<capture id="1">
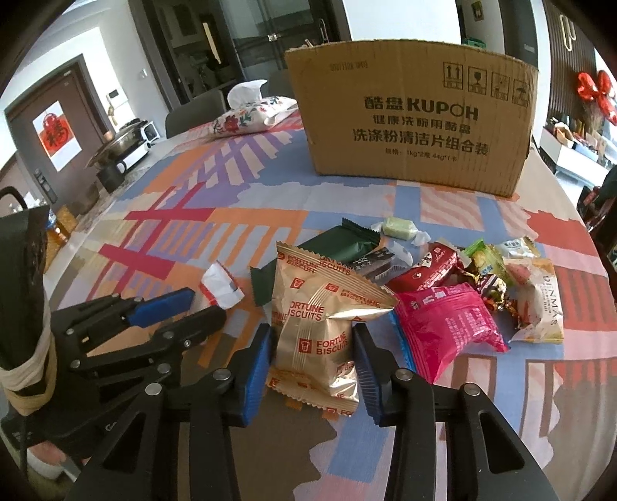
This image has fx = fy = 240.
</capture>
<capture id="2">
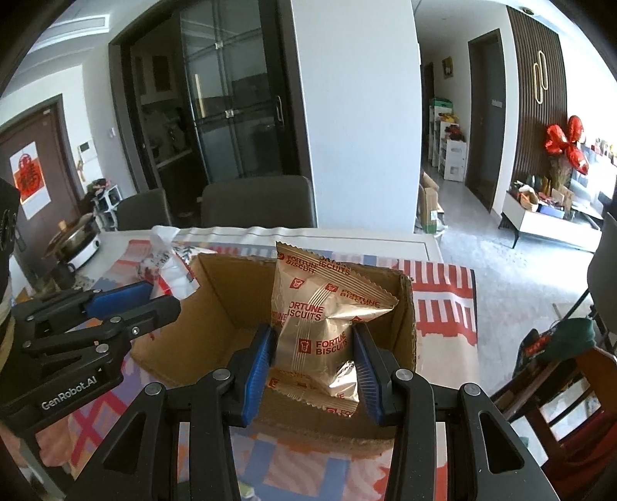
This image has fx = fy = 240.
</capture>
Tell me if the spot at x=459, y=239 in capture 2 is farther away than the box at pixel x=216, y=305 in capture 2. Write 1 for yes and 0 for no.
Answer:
1
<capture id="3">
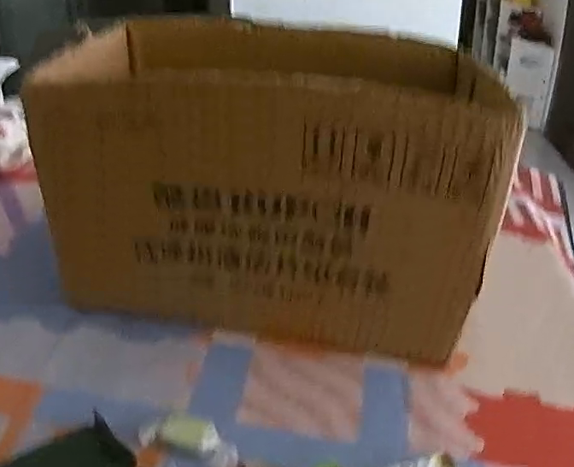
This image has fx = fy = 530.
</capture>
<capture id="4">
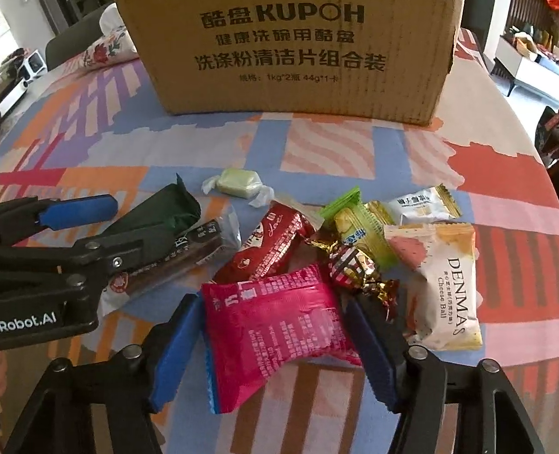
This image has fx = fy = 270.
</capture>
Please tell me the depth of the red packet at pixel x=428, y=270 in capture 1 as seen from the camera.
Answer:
Somewhere near 5.4 inches.
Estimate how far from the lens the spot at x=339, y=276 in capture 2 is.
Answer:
I'd say 4.3 inches.
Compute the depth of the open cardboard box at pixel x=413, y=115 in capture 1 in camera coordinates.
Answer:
Around 6.4 inches.
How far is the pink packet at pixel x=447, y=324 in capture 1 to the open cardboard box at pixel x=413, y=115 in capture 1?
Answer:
About 6.7 inches apart.
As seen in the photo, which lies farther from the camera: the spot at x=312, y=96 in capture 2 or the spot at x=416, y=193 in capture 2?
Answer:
The spot at x=416, y=193 in capture 2 lies farther out.
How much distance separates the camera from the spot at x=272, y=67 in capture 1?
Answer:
That's 44.8 inches.
